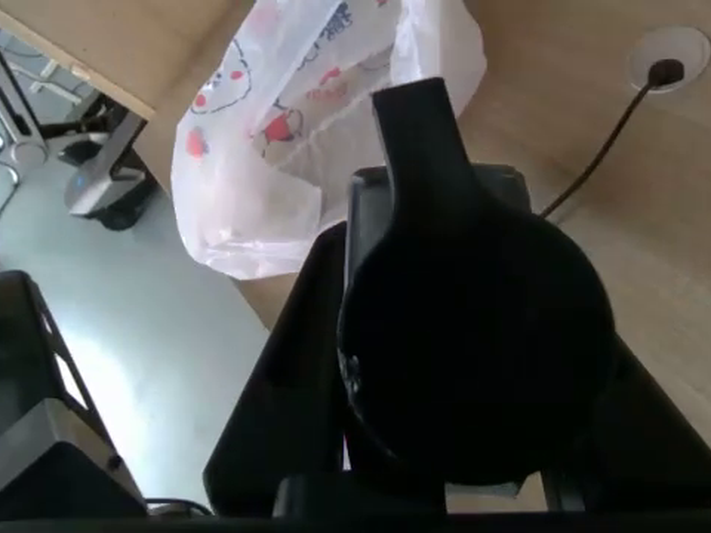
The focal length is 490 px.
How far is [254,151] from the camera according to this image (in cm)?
51.4

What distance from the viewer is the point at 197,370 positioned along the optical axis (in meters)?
1.62

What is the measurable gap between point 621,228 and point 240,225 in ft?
1.15

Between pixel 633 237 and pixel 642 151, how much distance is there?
0.219 feet

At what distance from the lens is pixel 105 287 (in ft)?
6.65

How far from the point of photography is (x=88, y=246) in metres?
2.19

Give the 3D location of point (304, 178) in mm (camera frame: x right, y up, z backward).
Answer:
(-53, 93, -513)

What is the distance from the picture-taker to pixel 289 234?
48.5 cm

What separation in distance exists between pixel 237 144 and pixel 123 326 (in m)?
1.62

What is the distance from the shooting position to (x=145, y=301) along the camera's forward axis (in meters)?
1.87

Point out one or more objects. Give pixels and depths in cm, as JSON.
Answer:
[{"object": "bag", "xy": [302, 126], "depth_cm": 54.1}, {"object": "packet", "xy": [258, 163], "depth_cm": 52.2}]

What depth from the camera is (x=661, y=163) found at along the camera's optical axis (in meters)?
0.33

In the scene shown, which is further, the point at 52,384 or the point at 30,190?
the point at 30,190

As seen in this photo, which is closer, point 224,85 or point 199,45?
point 224,85

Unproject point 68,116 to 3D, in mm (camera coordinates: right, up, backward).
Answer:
(-1193, 629, -2065)

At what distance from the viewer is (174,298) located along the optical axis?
179.2 cm

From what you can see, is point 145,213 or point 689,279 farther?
point 145,213

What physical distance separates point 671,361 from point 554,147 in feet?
0.60
